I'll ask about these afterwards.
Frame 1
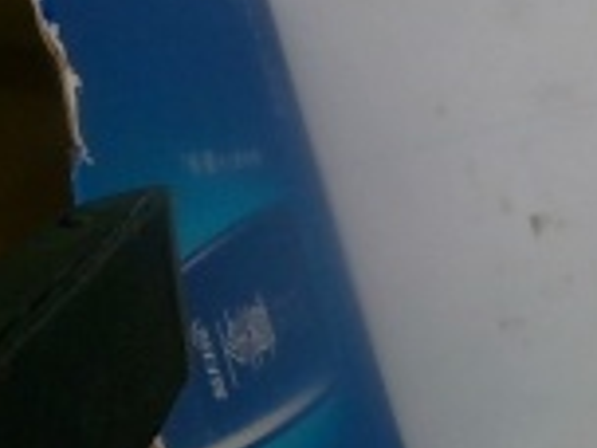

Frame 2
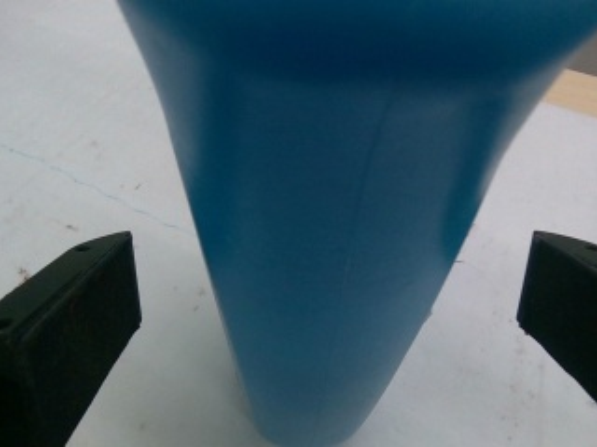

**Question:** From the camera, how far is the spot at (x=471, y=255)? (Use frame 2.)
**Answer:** Approximately 199 mm.

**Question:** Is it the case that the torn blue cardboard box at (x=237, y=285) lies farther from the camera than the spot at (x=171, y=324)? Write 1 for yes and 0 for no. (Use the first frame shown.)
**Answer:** 1

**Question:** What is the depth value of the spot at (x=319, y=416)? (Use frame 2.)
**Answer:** Approximately 117 mm.

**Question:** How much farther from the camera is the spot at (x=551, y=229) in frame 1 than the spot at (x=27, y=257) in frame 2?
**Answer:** 130 mm.

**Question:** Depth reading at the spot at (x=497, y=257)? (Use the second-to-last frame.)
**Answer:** Approximately 330 mm.

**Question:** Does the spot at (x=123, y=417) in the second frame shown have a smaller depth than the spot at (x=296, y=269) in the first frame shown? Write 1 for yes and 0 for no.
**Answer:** 1

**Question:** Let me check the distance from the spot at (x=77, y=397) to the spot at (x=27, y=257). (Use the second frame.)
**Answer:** Approximately 154 mm.

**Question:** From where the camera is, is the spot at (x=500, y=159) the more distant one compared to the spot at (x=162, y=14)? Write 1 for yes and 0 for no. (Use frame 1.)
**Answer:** 1

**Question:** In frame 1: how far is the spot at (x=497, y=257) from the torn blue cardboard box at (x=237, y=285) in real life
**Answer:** Approximately 122 mm.

